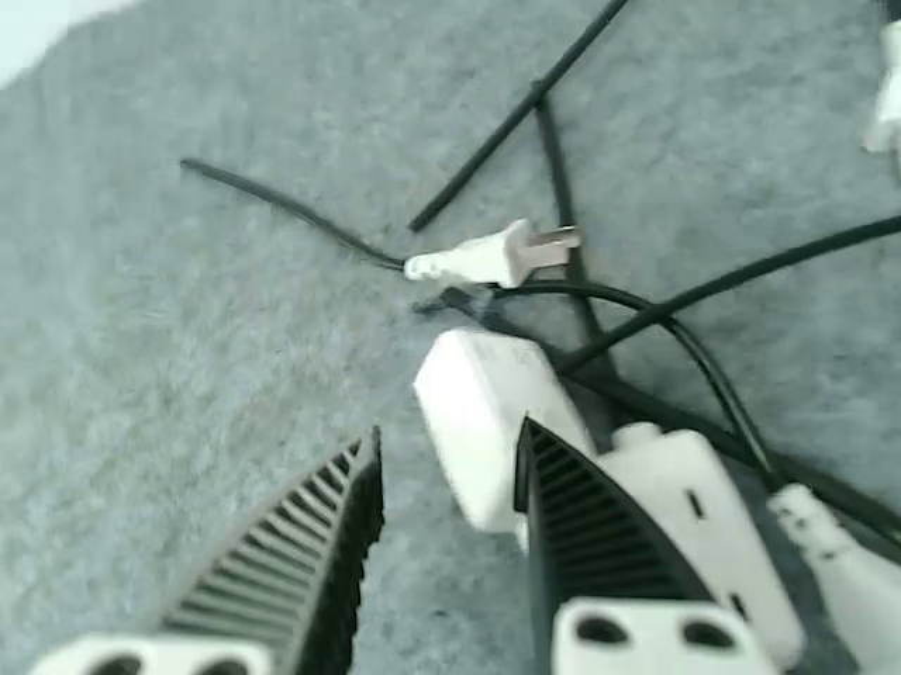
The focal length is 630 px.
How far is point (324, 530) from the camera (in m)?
0.096
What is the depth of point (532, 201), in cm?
20.5
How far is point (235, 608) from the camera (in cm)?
8.2
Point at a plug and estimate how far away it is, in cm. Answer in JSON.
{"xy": [504, 256], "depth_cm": 17.6}
